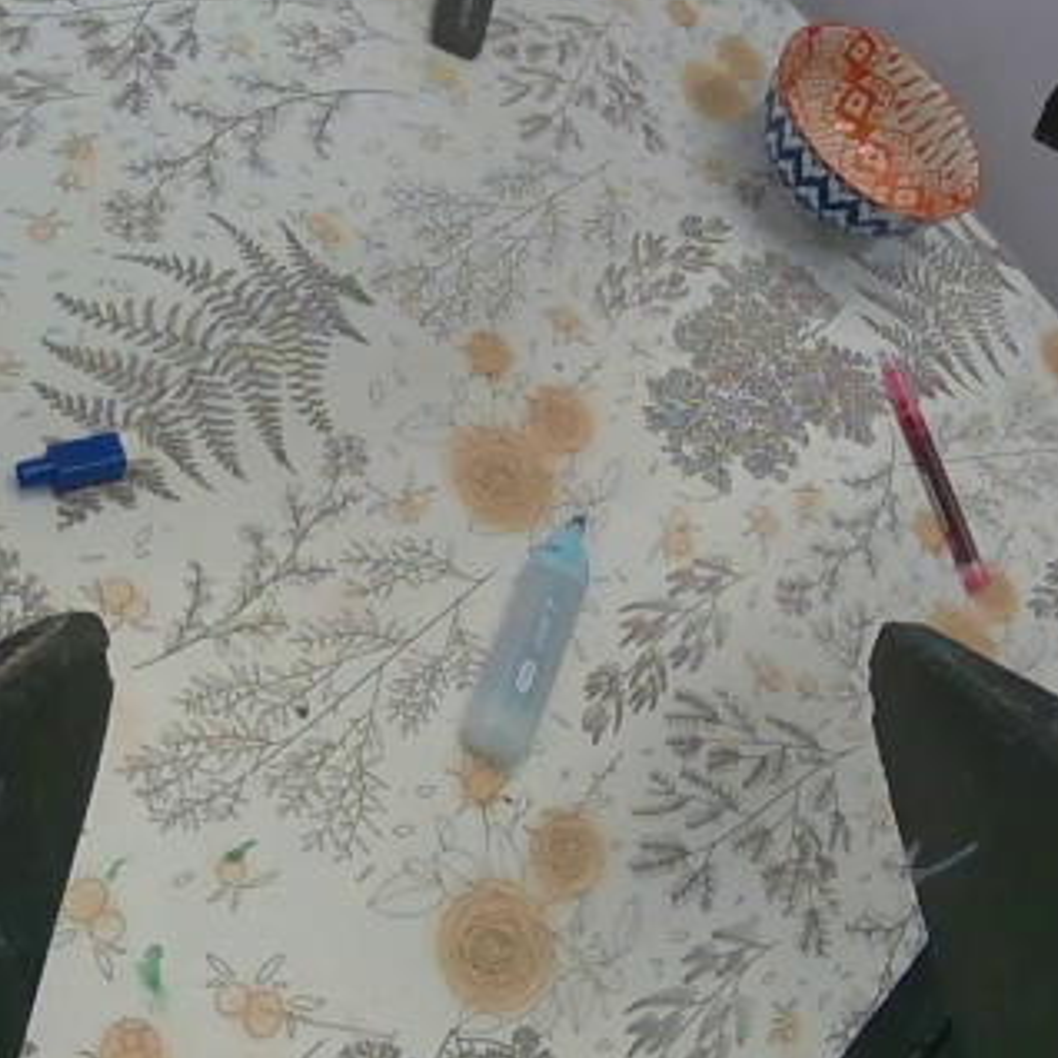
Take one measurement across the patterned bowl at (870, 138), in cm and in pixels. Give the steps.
Actual span ≈ 11.1 cm
Edges: (784, 57), (946, 219)
Span in the image = √((946 - 784)² + (219 - 57)²) = 229 px
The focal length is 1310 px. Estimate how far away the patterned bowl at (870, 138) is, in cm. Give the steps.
Distance = focal length × actual span / span in the image = 1310 × 11.1 / 229 = 63.5 cm
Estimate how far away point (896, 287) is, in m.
0.656
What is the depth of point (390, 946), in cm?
39.9
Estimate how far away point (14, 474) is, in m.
0.416
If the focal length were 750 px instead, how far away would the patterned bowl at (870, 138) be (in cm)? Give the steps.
Distance = focal length × actual span / span in the image = 750 × 11.1 / 229 = 36.4 cm
